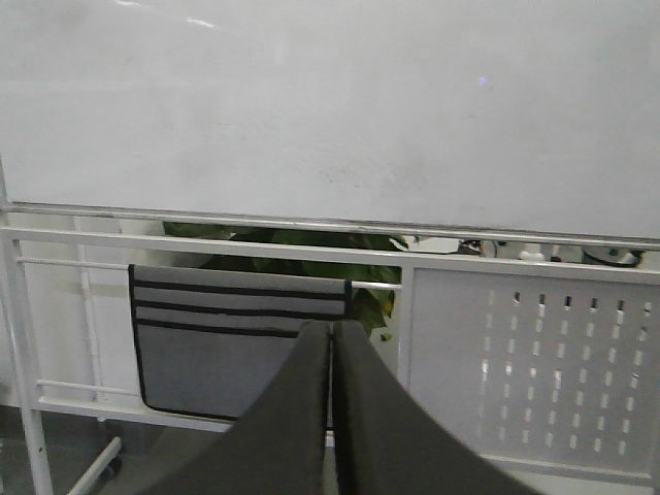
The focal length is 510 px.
**Question:** Can you tell me whether point x=321, y=357 or point x=593, y=329 is closer to the camera?
**Answer:** Should be point x=321, y=357.

**Question:** What distance separates point x=321, y=357 from point x=593, y=329?
**Answer:** approx 32.9 inches

**Question:** Is the camera more than 50 inches away from point x=558, y=196?
**Answer:** no

